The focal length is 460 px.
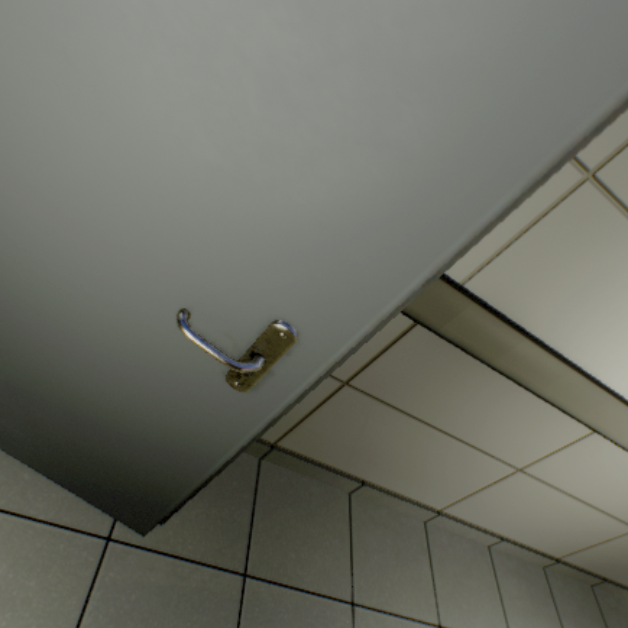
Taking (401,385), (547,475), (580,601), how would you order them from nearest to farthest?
1. (401,385)
2. (547,475)
3. (580,601)

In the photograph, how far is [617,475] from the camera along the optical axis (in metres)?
2.07

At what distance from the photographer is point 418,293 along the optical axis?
88 cm

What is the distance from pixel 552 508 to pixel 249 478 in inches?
61.2

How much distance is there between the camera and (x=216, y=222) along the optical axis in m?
0.84

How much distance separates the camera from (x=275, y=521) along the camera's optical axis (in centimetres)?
187

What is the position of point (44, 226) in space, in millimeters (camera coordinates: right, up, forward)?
(-538, 173, 945)

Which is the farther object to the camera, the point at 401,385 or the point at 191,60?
the point at 401,385

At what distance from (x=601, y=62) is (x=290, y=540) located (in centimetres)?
183

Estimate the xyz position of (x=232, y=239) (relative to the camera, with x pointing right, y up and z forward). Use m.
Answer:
(-0.15, 0.13, 0.85)

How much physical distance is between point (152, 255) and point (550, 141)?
71 centimetres

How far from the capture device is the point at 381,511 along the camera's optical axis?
2245mm

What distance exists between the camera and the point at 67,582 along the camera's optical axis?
4.42 feet

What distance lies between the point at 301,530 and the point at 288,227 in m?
1.53

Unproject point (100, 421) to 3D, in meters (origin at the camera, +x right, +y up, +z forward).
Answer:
(-0.57, -0.29, 1.24)

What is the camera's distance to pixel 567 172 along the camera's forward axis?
3.80 feet

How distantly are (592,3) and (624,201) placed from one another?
802mm

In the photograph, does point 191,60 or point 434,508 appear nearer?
point 191,60

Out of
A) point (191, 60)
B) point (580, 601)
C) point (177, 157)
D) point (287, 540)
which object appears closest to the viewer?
point (191, 60)

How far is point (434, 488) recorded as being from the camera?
2.19 metres

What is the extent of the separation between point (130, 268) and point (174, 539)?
43.3 inches

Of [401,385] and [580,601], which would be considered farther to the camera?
[580,601]

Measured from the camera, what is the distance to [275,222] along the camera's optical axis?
0.82 m
